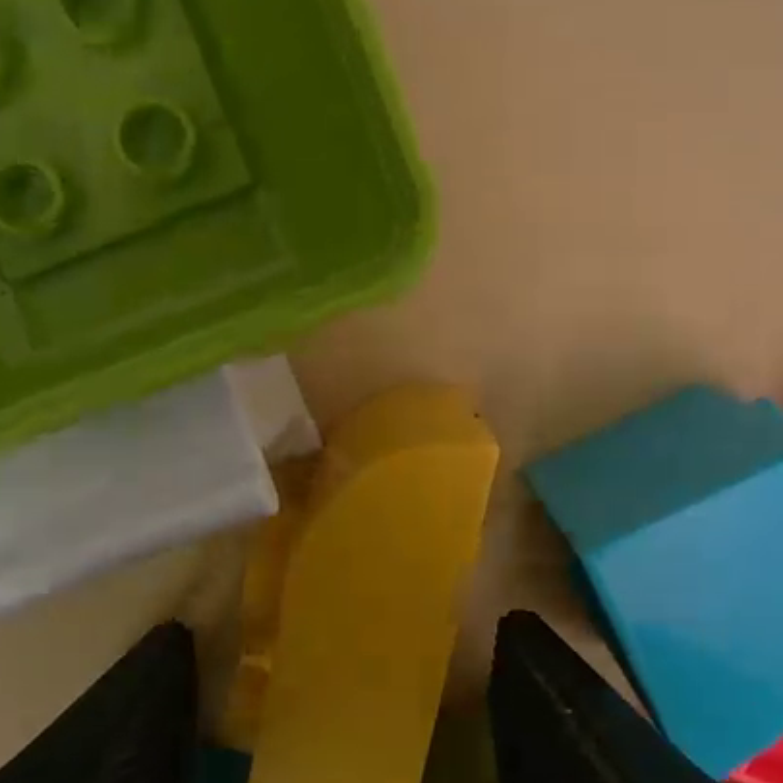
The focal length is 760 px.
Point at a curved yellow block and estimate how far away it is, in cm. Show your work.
Location: (376, 590)
Opposite edges: (281, 598), (455, 641)
Apparent size = √((455 - 281)² + (641 - 598)²) = 179 px
True size ≈ 2.0 cm
Depth = focal length · true size / apparent size = 760 · 2.0 / 179 = 8.5 cm
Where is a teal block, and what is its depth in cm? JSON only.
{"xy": [724, 561], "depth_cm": 8.0}
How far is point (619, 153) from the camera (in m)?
0.102
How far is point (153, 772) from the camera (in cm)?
7.6
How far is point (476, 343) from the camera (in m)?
0.107
